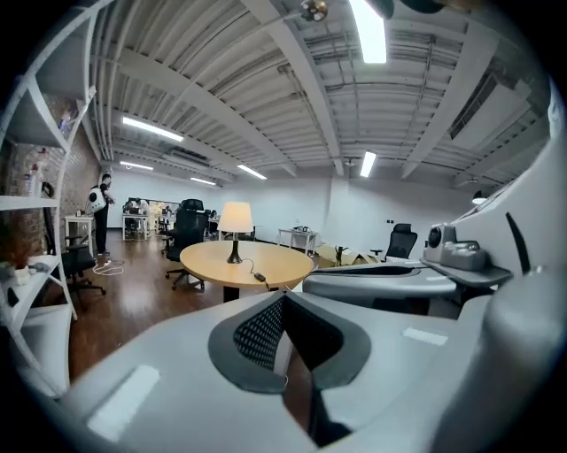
Query: What's the distance to the lamp located at (235, 217) from the camera position in feet?
Result: Depth: 2 feet.
Query: What is the distance between the camera and point (162, 177) in feet?
Result: Approximately 13 feet.
Query: What distance is point (363, 152) from the camera at in feet?
Result: Approximately 10 feet.
Query: Is point (221, 115) or point (342, 201) the nearer one?
Result: Point (221, 115).
Query: how far away is point (174, 181) from the camera in this shot
(Unit: feet)
Result: Point (174, 181) sits about 15 feet away.
Query: Quick one: depth of point (299, 224) in feet?
Result: The depth is 14 feet.
Query: In this picture, how far from the camera is point (288, 198) in feet?
Result: Approximately 16 feet.
